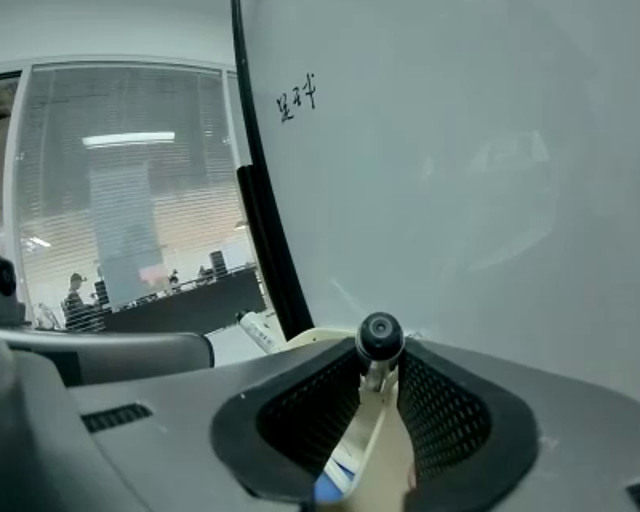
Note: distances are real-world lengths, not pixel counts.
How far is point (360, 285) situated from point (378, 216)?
53mm

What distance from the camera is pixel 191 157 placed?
4.369ft

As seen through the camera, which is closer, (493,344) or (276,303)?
(493,344)

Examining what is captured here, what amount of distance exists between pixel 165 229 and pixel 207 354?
55.01 inches

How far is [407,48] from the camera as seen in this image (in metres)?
0.100

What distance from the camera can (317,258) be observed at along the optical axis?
0.651 ft

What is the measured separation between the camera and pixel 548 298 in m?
0.084

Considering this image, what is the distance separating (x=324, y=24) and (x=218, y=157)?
1485 mm

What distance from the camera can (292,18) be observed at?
0.155 meters

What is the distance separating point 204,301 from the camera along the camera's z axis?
1.289 m

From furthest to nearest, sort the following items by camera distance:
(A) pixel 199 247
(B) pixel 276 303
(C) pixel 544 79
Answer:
(A) pixel 199 247
(B) pixel 276 303
(C) pixel 544 79

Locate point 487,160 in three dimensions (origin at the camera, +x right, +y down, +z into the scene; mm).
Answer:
(78, -45, 90)

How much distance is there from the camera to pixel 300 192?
0.193 metres

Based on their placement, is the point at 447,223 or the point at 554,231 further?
the point at 447,223

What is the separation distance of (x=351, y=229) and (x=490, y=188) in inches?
3.71

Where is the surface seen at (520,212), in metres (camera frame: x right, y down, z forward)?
(0.092, -0.019, 0.085)

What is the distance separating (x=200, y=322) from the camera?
4.151ft
